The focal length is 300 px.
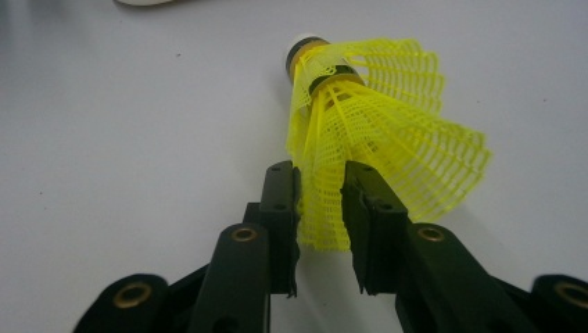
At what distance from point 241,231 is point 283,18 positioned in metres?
0.175

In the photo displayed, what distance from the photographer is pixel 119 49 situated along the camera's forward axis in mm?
180

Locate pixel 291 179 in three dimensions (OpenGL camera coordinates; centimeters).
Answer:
(0.0, -0.4, -8.8)

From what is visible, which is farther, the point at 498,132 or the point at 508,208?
the point at 498,132

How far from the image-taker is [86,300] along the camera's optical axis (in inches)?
4.19

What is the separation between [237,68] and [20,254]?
5.11 inches

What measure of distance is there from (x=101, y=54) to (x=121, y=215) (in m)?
0.110

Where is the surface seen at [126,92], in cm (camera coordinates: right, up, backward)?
(-9.0, 4.0, -16.2)

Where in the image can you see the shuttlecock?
(388, 125)

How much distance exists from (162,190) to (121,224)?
0.020 metres

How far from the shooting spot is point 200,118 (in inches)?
6.03

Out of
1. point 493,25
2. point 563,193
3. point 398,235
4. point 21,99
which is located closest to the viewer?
point 398,235

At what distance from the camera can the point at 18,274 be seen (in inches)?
4.36

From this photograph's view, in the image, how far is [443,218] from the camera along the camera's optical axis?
128mm

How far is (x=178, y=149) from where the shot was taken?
0.468ft

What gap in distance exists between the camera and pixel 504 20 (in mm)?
209

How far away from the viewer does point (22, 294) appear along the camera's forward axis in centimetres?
10.7

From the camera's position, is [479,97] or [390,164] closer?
[390,164]
